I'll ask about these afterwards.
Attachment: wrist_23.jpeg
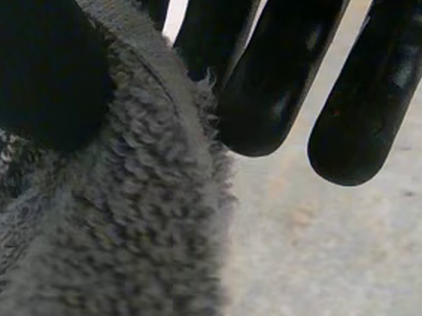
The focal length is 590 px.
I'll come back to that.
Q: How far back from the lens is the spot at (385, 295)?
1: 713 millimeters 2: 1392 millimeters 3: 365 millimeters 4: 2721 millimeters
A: 1
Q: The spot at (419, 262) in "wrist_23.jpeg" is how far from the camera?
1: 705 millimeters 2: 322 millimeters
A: 1
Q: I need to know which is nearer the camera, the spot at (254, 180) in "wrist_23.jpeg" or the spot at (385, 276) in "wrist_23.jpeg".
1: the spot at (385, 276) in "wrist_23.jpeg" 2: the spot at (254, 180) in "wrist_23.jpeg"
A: 1
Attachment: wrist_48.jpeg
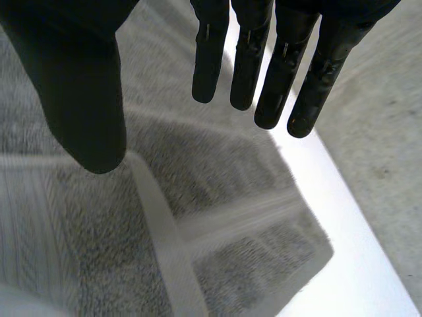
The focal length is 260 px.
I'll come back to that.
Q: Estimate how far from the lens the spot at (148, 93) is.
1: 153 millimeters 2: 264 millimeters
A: 2
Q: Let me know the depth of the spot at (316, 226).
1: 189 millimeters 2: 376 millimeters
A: 2
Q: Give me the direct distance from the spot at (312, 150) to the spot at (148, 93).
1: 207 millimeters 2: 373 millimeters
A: 2
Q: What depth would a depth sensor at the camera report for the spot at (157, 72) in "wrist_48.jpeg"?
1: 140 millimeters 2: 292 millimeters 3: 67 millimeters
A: 2
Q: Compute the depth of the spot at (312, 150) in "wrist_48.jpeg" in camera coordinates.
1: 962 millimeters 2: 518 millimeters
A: 2
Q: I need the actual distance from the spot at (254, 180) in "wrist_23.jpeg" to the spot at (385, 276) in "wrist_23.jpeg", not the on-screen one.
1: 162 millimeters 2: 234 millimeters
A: 2
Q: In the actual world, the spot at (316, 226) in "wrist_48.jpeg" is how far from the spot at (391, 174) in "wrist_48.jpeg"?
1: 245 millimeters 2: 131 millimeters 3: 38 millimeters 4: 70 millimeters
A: 1
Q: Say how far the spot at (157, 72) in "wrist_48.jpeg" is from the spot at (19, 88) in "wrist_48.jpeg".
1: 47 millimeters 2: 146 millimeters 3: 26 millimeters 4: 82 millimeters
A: 2
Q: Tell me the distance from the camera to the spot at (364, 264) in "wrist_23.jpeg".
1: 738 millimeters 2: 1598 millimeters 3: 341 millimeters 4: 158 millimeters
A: 1
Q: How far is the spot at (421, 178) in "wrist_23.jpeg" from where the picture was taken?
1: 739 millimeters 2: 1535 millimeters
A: 1
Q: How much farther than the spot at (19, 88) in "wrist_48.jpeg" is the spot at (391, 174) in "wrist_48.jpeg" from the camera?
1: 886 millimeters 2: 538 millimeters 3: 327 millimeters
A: 3
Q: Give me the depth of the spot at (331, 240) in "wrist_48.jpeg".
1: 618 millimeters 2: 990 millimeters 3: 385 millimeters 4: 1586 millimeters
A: 3
